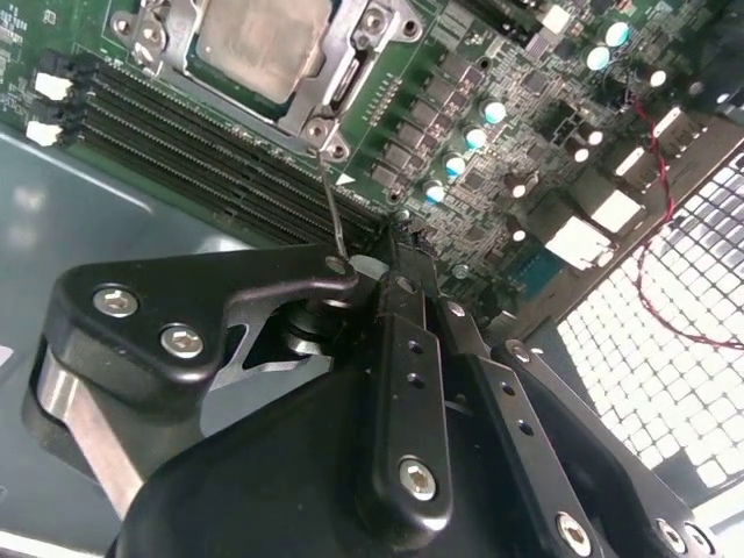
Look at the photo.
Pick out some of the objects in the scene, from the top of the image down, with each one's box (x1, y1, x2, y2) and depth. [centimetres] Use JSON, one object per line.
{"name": "green motherboard", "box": [0, 0, 716, 300], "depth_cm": 18.1}
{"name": "black memory slot", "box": [95, 66, 380, 230], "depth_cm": 20.8}
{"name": "black memory slot", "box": [90, 91, 372, 236], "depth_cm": 20.9}
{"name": "black memory slot", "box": [90, 96, 332, 235], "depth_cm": 20.9}
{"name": "black memory slot", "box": [84, 110, 332, 243], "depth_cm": 20.8}
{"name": "black memory slot", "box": [80, 129, 309, 244], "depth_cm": 19.6}
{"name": "white metal mesh", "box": [559, 155, 744, 488], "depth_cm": 14.5}

